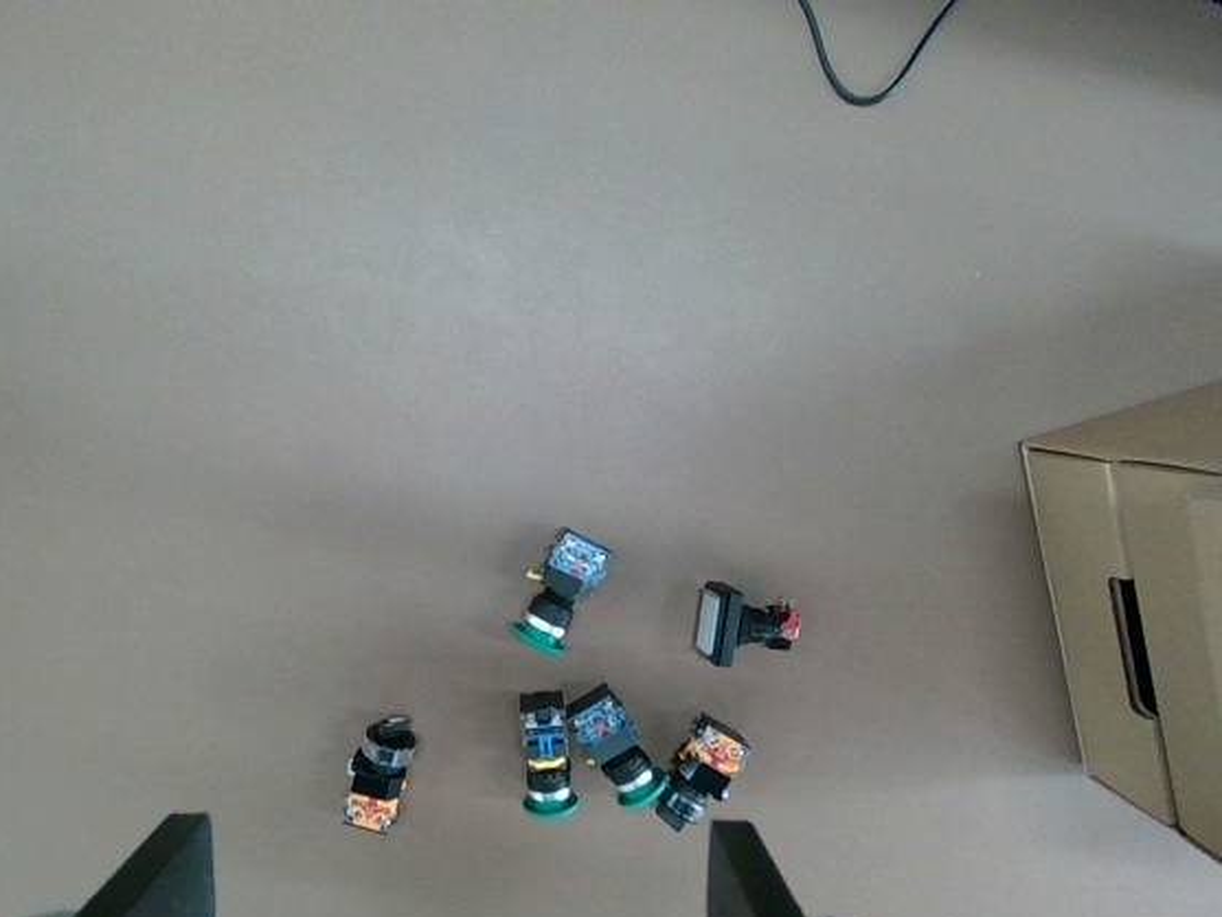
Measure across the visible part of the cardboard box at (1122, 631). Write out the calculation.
Physical size ≈ 24.8 cm
Endpoints: (1122, 413), (1122, 795)
Size in the image = 795 − 413 = 382 px
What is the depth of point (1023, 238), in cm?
53.8
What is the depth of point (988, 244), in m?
0.54
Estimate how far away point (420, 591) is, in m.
0.57
